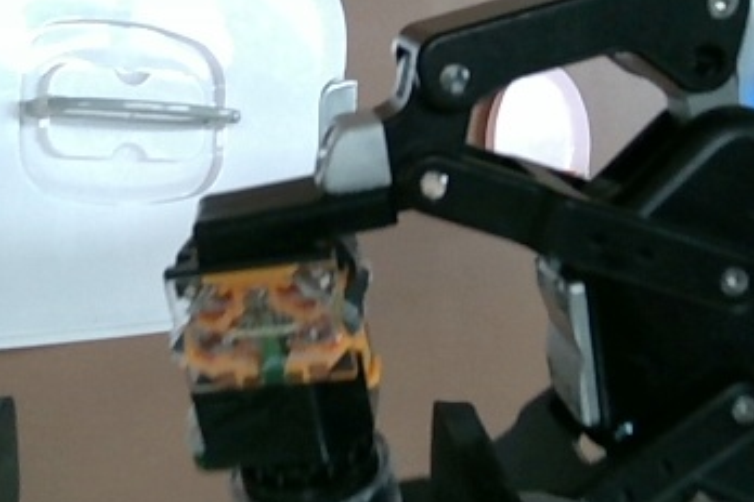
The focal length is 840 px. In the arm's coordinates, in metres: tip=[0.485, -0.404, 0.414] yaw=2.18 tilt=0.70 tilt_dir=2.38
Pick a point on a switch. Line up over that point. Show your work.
Switch: pixel (269, 353)
Going straight down, the gripper lands at: (222, 458)
Offset right in the picture ≈ 0.002 m
Offset up in the picture ≈ 0.023 m
Picture right, in the arm's axes = (cos(yaw), sin(yaw)) = (cos(2.18), sin(2.18)) = (-0.572, 0.820)
Picture up, in the arm's axes = (-sin(yaw), cos(yaw)) = (-0.820, -0.572)
Move = offset right · picture right + offset up · picture up = 0.002 · (-0.572, 0.820) + 0.023 · (-0.820, -0.572) = (-0.020, -0.012) m
Goal = tip + move = (0.485, -0.404) + (-0.020, -0.012) = (0.465, -0.416) m
Length of the move = √((-0.020)² + (-0.012)²) = 0.023 m
Lined up before the move (within 0.02 m)? 0.023 ≥ 0.02, so no
